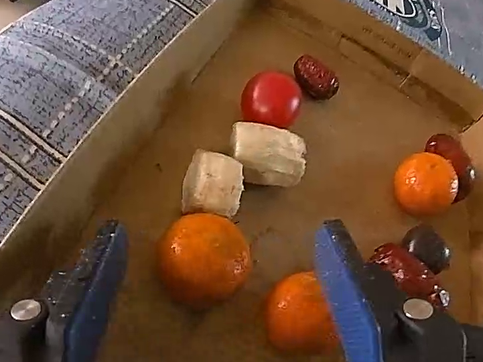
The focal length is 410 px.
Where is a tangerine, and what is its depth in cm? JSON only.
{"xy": [203, 254], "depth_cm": 12.7}
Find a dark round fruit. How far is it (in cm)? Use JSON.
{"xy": [419, 242], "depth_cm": 17.2}
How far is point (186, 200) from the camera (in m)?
0.16
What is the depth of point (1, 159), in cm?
14.8
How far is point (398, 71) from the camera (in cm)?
28.0
